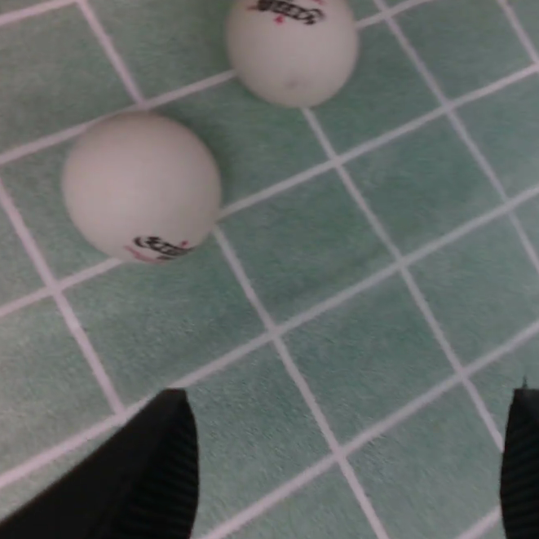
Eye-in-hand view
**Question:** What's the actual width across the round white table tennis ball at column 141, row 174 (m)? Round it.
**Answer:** 0.04 metres

